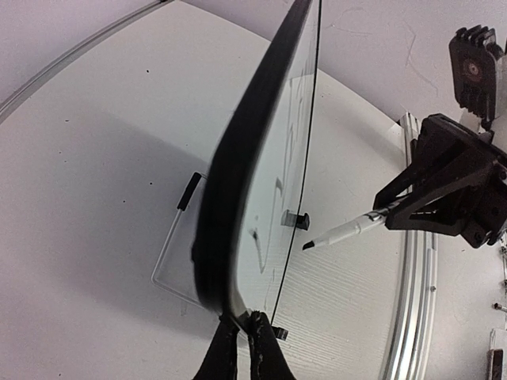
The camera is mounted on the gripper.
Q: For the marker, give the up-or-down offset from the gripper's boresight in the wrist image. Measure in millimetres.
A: up: 6 mm
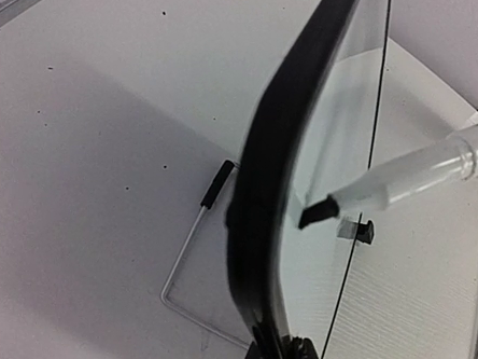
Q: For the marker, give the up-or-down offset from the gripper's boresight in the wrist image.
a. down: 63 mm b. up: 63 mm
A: b
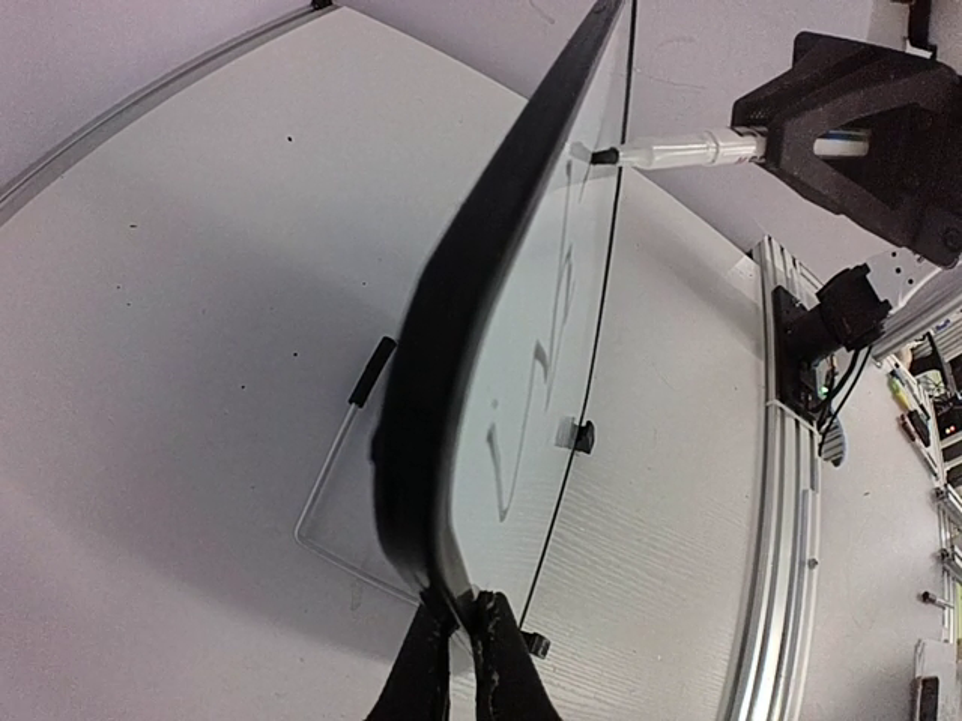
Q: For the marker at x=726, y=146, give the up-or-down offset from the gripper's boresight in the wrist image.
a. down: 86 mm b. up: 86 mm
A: b
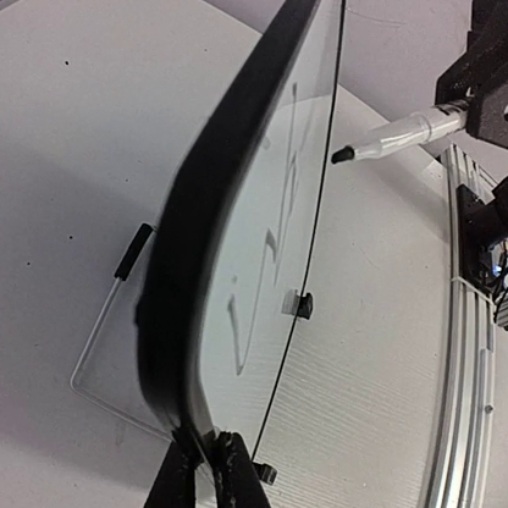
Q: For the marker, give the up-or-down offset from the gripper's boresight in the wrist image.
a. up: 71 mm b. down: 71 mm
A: a
